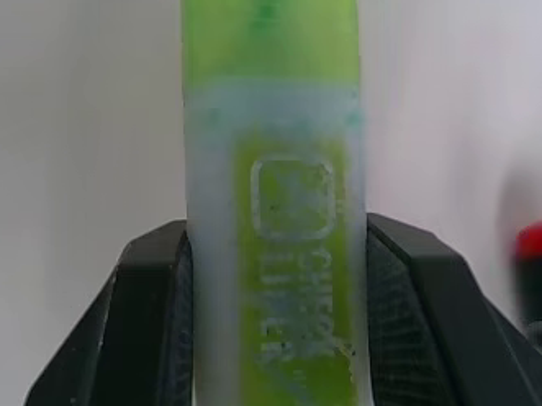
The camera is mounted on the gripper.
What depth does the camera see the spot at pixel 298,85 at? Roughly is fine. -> 9 cm
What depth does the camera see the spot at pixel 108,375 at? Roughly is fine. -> 6 cm
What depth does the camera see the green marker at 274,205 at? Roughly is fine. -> 8 cm
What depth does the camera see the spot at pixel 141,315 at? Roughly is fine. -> 7 cm
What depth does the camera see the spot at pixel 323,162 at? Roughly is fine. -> 9 cm
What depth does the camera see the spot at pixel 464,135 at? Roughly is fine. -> 15 cm
